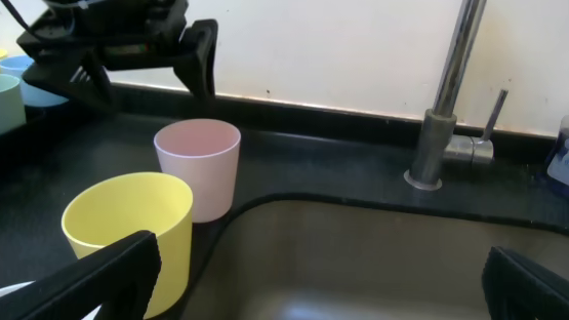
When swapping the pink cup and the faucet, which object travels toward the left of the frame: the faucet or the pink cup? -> the faucet
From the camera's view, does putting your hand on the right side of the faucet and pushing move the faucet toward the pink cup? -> yes
